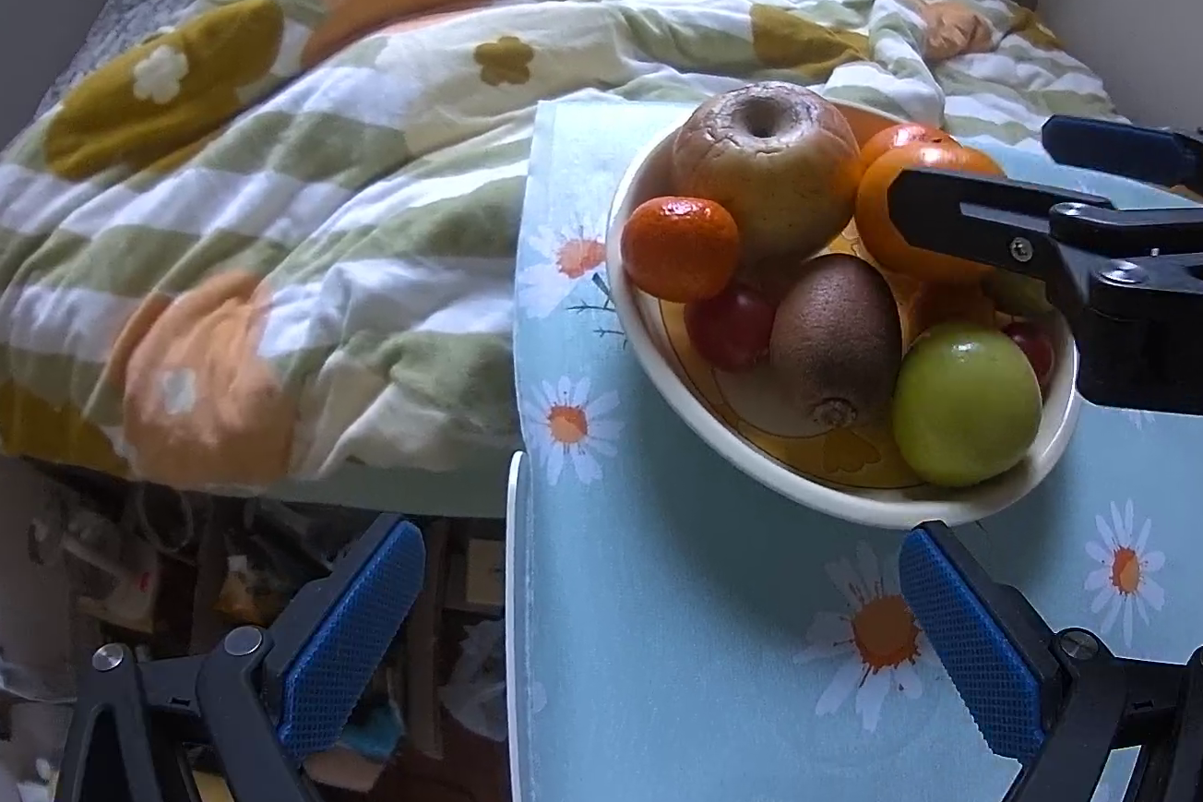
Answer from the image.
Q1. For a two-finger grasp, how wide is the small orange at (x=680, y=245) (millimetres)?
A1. Approximately 37 mm.

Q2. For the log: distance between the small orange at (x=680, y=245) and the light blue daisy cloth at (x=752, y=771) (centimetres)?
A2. 17 cm

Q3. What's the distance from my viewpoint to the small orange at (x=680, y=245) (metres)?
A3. 0.17 m.

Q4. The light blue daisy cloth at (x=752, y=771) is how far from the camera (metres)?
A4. Estimated at 0.14 m.

